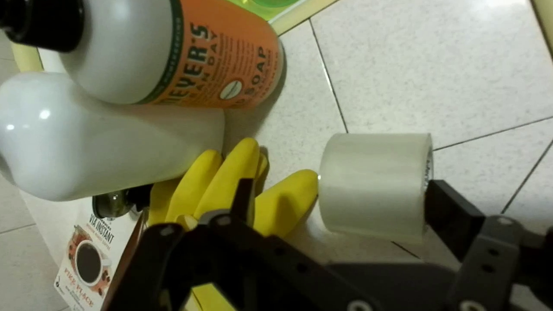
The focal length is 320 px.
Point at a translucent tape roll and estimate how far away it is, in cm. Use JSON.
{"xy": [375, 172], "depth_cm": 15.2}
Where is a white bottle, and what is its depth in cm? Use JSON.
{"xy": [87, 147], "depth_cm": 16.1}
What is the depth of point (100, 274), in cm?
33.6
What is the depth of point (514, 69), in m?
0.16
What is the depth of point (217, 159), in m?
0.23
